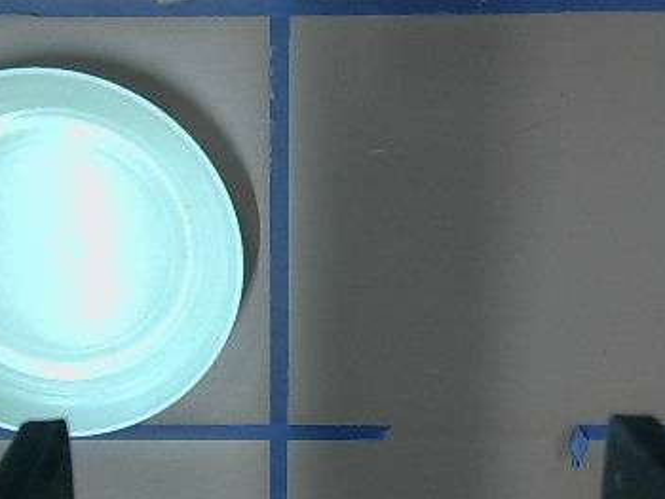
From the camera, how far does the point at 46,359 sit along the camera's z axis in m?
0.473

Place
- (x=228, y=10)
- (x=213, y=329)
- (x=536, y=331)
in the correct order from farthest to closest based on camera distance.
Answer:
(x=536, y=331) → (x=213, y=329) → (x=228, y=10)

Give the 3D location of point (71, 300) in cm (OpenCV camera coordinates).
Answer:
(-13.9, 2.7, 46.6)

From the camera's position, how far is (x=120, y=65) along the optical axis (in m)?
0.433

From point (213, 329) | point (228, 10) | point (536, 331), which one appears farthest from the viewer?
point (536, 331)

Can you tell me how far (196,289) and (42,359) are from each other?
0.310 ft

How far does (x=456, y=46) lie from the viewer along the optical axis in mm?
439

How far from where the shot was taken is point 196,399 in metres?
0.495

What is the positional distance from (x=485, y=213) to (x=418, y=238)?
0.036 m

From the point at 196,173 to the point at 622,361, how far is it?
9.98 inches

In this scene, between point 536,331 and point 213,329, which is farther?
point 536,331

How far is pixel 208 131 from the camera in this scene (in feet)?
1.465

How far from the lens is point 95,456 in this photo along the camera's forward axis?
1.653ft

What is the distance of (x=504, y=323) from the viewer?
1.604 feet

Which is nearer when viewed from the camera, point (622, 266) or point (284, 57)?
point (284, 57)

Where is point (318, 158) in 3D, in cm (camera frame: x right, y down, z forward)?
(-0.7, -4.7, 45.4)

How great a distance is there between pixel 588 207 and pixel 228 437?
232mm

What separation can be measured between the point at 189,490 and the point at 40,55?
257 mm

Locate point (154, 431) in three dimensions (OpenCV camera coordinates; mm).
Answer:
(-101, 103, 501)

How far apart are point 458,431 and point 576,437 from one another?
0.217 ft

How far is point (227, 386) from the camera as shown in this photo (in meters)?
0.493

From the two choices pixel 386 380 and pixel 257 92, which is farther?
pixel 386 380

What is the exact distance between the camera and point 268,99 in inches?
17.45
